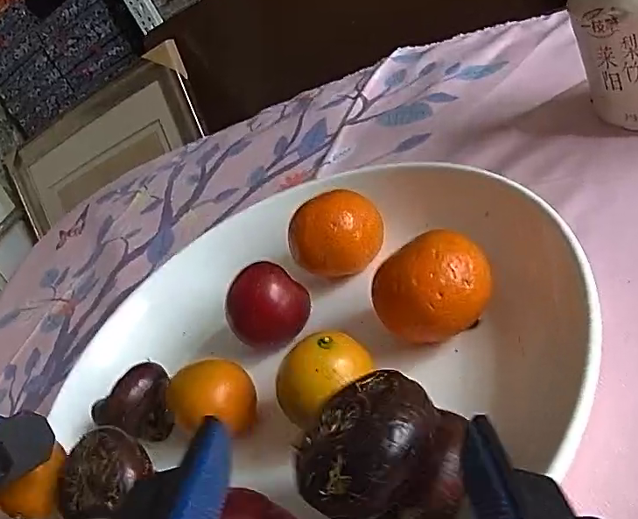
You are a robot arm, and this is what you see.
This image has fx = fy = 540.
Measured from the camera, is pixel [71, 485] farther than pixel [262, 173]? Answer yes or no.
No.
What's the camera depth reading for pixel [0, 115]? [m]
1.410 m.
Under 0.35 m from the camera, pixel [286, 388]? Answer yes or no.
Yes.
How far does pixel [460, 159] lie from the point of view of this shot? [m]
0.320 m.
